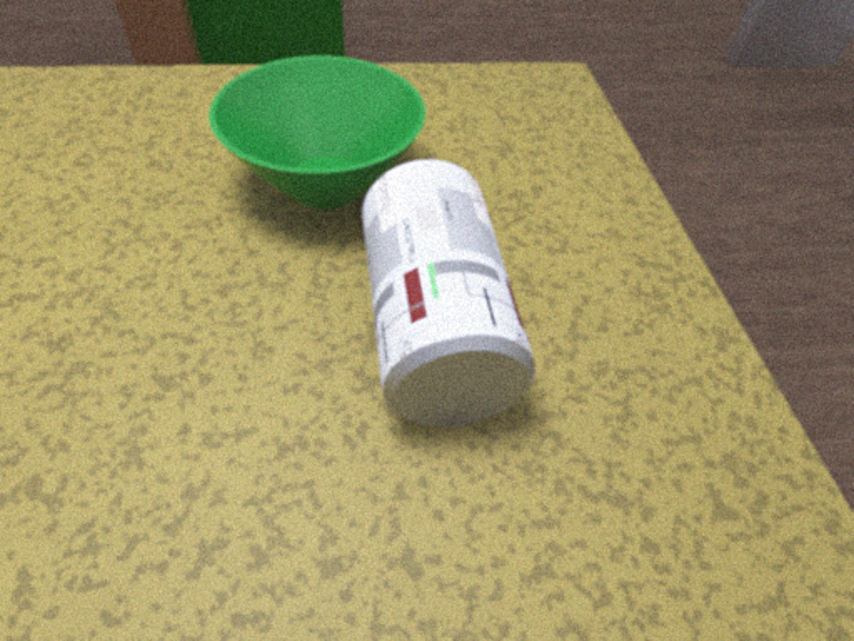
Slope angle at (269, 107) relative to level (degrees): 56
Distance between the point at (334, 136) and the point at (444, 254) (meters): 0.179
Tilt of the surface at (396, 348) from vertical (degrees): 34
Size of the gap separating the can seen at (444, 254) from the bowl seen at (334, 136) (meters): 0.009
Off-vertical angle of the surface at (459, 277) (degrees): 86
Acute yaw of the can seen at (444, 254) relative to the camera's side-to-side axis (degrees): 82
